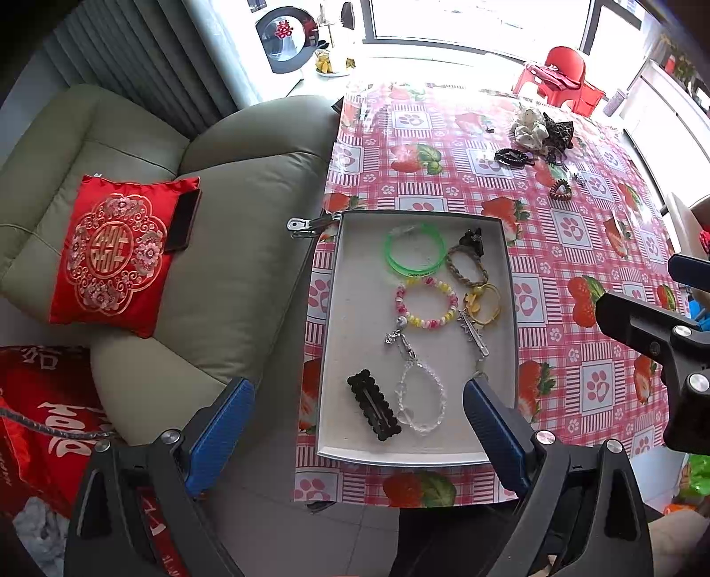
What's the straight distance from the black snap clip at (375, 406) over to the dark phone at (184, 219)?
(A) 11.2 inches (B) 22.9 inches
(B)
I want to know how far the black snap clip at (375, 406) is from the camera.
(A) 16.6 inches (B) 7.5 inches (C) 11.2 inches
(C)
Would you say the shallow white tray at (355, 310) is behind the green sofa at (222, 266), depth-wise, from the camera's view?
(A) Yes (B) No
(B)
Does point (319, 222) sit beyond the 26 inches mark from the camera?
(A) Yes (B) No
(B)
Which one is deeper in the image, point (219, 101) or point (204, 213)?
(A) point (204, 213) (B) point (219, 101)
(B)
What depth would a depth sensor at the camera report for point (412, 446)?
(A) 10.6 inches (B) 18.6 inches
(A)
Between point (513, 134) and the dark phone at (184, 219), what's closest to the camera?
(A) the dark phone at (184, 219) (B) point (513, 134)
(B)
